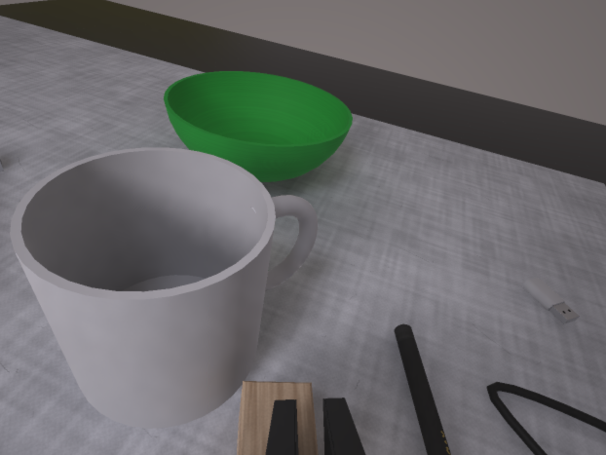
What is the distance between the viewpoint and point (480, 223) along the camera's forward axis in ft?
1.07

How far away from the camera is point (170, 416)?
5.92 inches

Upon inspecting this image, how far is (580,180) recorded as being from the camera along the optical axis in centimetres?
42.8

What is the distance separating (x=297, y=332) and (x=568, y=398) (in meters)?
0.15

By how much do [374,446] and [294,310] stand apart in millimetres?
82

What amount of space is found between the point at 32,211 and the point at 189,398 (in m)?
0.09

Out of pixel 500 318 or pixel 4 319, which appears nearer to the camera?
pixel 4 319

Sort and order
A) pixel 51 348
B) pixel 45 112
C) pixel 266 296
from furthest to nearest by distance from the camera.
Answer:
pixel 45 112 → pixel 266 296 → pixel 51 348

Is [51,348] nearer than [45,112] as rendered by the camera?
Yes

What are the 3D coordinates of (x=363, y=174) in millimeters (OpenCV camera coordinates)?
(59, -51, 359)

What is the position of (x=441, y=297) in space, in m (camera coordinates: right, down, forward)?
(0.092, 0.047, 0.246)

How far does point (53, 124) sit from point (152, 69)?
19.4 centimetres

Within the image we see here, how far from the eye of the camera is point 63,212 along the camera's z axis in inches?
5.80

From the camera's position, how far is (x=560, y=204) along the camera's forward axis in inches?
14.82

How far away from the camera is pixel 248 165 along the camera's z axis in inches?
10.53

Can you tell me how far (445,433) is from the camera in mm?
175

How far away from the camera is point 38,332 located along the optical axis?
0.588 ft
